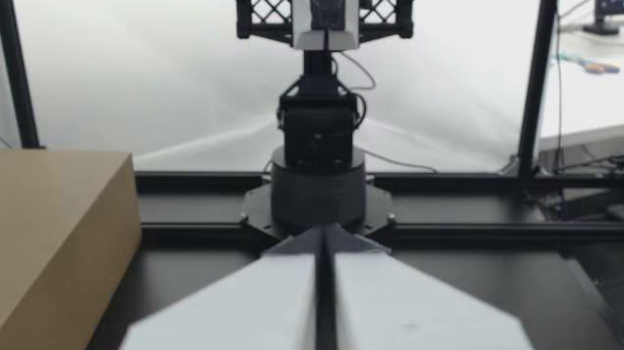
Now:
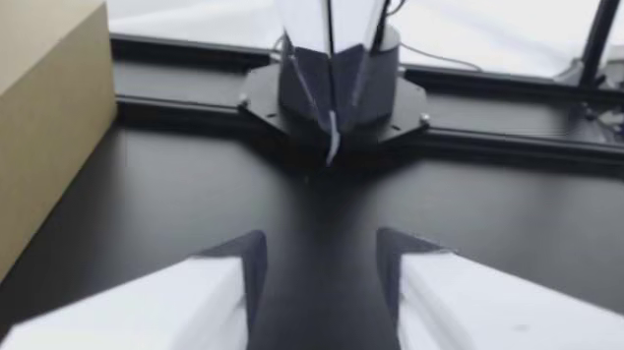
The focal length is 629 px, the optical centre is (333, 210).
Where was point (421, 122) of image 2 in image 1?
[389, 220]
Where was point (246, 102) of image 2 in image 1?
[247, 218]
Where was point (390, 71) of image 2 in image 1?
[360, 180]
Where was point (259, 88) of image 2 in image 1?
[256, 206]
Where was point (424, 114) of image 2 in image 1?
[390, 214]
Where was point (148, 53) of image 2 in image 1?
[161, 185]
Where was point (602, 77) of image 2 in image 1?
[537, 167]
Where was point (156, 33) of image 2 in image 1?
[165, 167]
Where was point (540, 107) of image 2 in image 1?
[489, 198]
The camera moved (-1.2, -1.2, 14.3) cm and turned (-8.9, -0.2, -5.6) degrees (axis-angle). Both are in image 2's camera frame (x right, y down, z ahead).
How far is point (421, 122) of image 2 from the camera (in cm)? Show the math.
Same point in image 1: (389, 220)
Lens distortion: small
With the camera's turn undone = (389, 220) rotated by (8.9, 0.2, 5.6) degrees = (395, 127)
Shift in x = 395 - 421 = -26 px
Pixels from centre = 395 - 333 = 62 px
Depth = (focal length · move right - pixels from centre · move ahead) / shift = (629 · (-1.2) - 62 · 14.3) / (-26) = (-754.8 - 886.6) / (-26) = -1641.4 / (-26) = 63.1 cm
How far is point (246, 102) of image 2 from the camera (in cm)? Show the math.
Same point in image 1: (247, 218)
Lens distortion: small
With the camera's turn undone = (247, 218) rotated by (8.9, 0.2, 5.6) degrees = (253, 111)
Shift in y = 111 - 102 = 9 px, too small to triangulate
Depth by eye ≈ 64.3 cm
